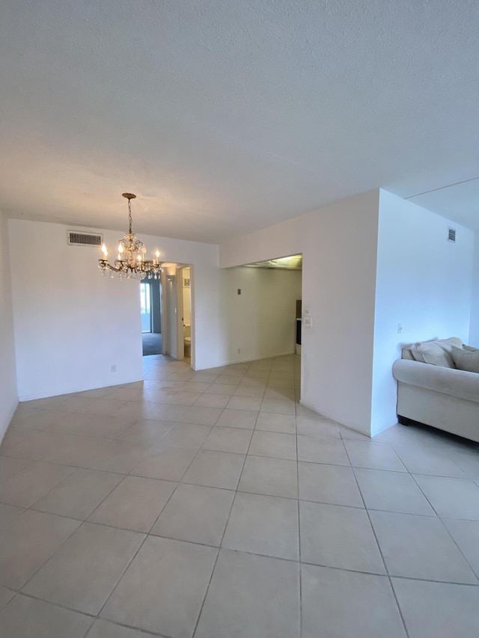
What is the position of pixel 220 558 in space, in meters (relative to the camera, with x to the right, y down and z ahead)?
(-0.10, 1.31, 1.49)

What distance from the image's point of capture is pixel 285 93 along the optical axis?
4.53 feet

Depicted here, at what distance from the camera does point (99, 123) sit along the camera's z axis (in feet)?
5.32

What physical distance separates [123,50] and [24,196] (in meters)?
2.38

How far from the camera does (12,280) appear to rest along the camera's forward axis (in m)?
3.68

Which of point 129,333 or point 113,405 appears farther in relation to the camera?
point 129,333

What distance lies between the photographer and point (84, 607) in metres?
1.25

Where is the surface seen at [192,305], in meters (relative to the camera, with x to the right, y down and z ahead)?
(-0.91, -0.26, 5.27)

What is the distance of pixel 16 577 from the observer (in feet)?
4.54

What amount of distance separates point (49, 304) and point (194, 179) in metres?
2.99

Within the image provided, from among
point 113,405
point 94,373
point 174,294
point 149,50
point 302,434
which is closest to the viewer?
point 149,50

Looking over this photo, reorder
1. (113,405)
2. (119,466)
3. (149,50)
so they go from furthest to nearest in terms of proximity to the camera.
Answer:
(113,405), (119,466), (149,50)

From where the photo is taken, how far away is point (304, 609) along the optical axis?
4.05 feet

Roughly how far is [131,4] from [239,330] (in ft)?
17.2

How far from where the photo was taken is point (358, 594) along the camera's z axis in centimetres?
130

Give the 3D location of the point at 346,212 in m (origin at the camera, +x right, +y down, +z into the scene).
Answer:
(1.14, -1.14, 2.90)

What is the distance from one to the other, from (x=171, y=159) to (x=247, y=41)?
3.58 ft

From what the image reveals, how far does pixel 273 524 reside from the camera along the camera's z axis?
1.71 metres

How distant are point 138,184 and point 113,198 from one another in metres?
0.53

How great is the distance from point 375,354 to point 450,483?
115 centimetres

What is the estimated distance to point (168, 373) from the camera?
17.1ft

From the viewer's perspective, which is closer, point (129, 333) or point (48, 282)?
point (48, 282)

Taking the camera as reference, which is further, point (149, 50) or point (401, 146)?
point (401, 146)
